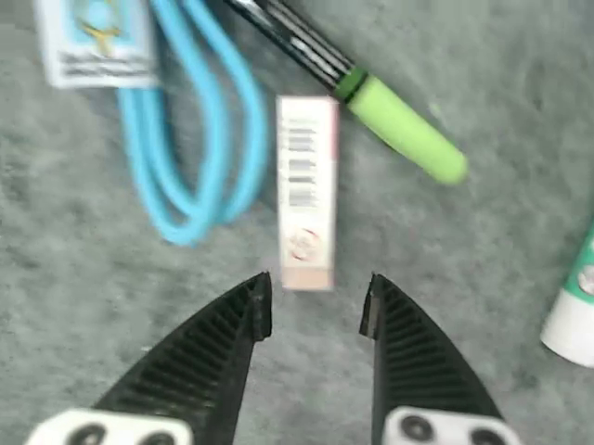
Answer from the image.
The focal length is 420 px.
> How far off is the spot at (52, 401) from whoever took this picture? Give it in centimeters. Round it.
16 cm
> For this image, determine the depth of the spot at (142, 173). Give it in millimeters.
136 mm
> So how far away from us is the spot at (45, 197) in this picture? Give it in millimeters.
140 mm
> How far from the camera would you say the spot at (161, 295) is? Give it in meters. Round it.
0.15 m
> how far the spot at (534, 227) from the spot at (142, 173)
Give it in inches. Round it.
5 in
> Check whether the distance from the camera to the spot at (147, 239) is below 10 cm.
No
